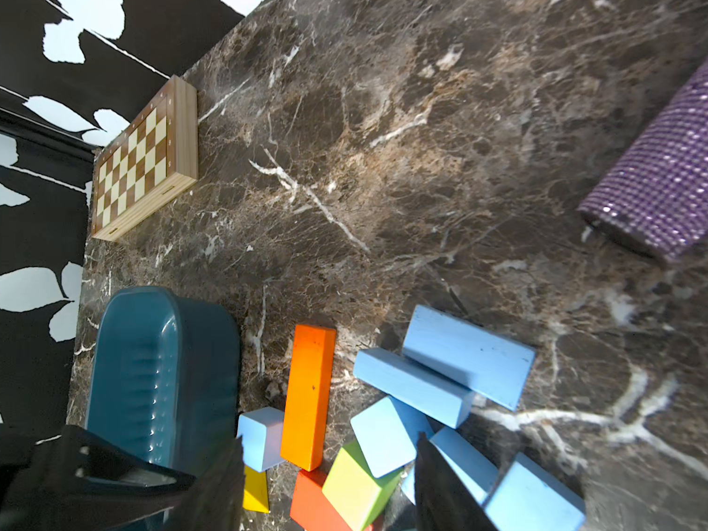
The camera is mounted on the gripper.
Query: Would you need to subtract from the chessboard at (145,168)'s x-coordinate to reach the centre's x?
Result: No
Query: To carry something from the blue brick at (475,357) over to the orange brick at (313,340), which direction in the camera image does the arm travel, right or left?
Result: Left
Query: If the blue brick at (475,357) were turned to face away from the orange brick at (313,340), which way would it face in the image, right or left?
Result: Right
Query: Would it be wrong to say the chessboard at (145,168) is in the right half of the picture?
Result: Yes
